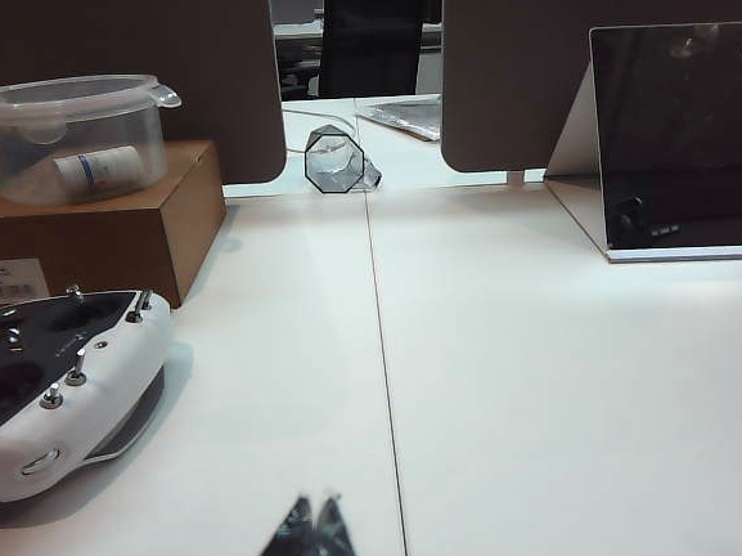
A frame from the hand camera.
Query: Are the gripper fingertips closer than 40 centimeters to the white remote controller located at (50, 376)? Return a boolean.
Result: True
